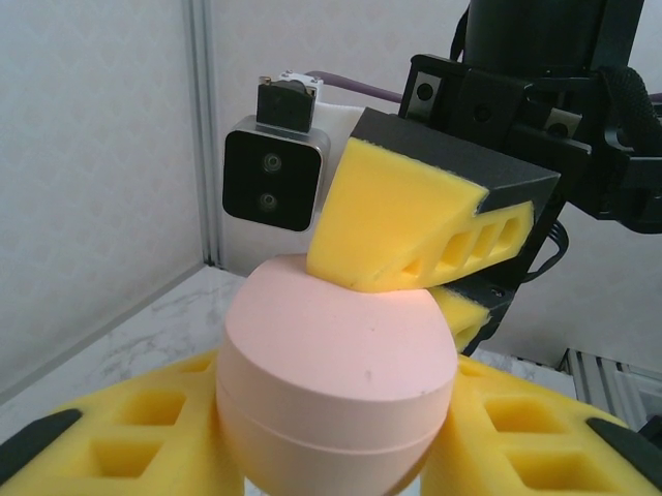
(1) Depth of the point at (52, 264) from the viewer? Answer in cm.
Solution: I'd say 57.0 cm.
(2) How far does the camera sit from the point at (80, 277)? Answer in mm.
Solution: About 621 mm from the camera.
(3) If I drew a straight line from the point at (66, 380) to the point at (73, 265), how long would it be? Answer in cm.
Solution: They're about 16.7 cm apart.
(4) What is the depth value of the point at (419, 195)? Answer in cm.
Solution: Depth: 8.5 cm.
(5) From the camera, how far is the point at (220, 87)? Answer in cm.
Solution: The depth is 76.1 cm.
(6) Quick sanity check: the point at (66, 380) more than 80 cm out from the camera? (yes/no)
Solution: No.
